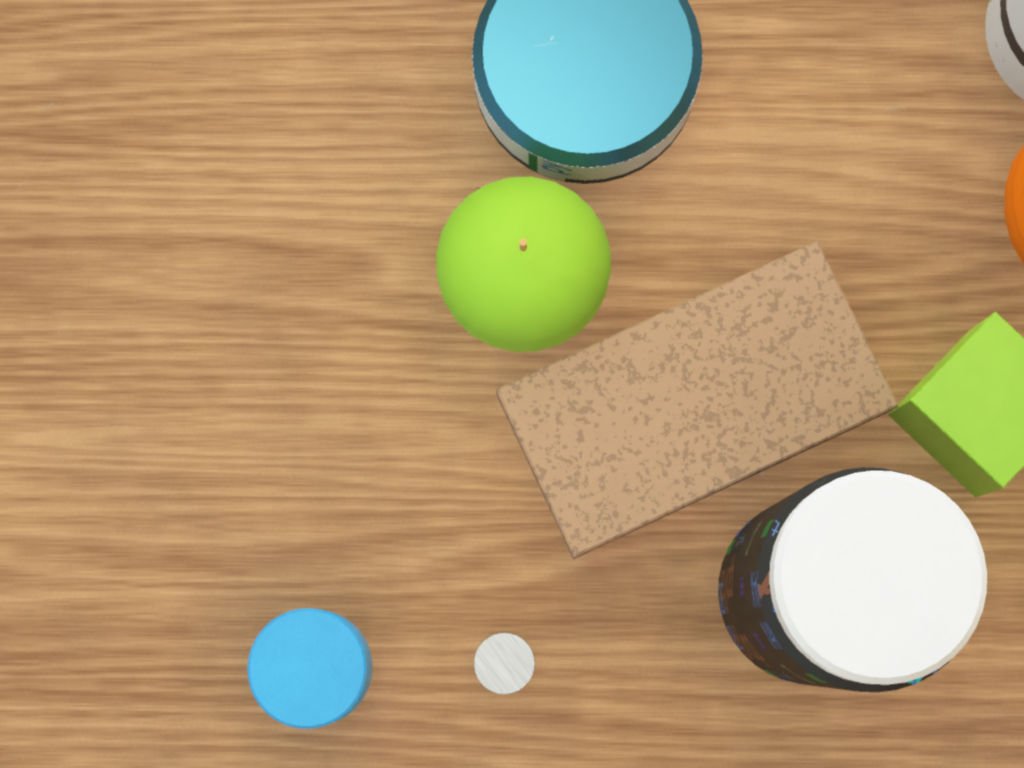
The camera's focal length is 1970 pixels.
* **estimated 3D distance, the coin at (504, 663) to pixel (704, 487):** 4 inches
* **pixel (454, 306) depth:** 28 inches
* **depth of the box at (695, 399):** 28 inches
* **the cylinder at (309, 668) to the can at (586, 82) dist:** 9 inches
